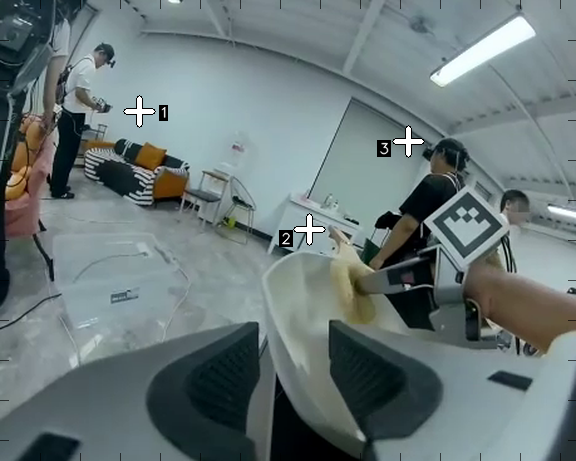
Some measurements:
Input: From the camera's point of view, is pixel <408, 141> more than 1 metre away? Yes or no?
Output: Yes
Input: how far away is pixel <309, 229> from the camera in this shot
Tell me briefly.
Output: The image puts pixel <309, 229> at a depth of 2.34 metres.
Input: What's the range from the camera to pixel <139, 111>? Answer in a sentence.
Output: Relative to the camera, pixel <139, 111> sits at a depth of 2.42 metres.
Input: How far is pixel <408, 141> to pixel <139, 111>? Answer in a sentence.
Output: The segment joining pixel <408, 141> and pixel <139, 111> has a length of 4.45 metres.
